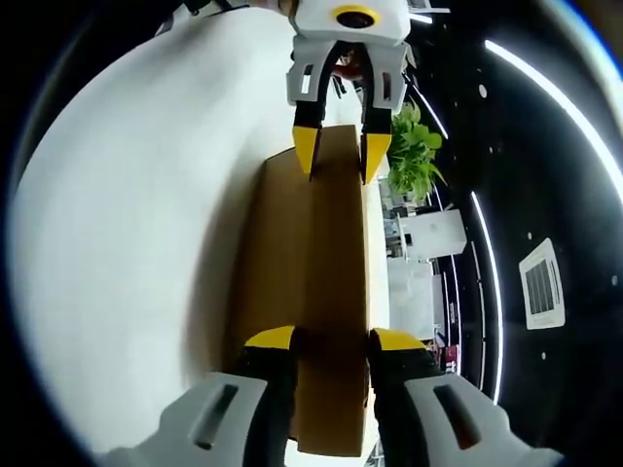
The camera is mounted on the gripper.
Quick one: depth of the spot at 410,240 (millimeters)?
The spot at 410,240 lies at roughly 4827 millimeters from the camera.
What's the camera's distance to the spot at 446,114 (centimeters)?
The estimated depth of the spot at 446,114 from the camera is 344.3 centimeters.
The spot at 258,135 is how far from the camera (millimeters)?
From the viewpoint of this photo, the spot at 258,135 is 241 millimeters away.
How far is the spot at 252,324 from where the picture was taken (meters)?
The camera sees the spot at 252,324 at a depth of 0.137 meters.
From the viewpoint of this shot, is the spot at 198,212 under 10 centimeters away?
No
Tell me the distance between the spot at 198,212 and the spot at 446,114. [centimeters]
A straight line from the spot at 198,212 to the spot at 446,114 would be 517.4 centimeters long.
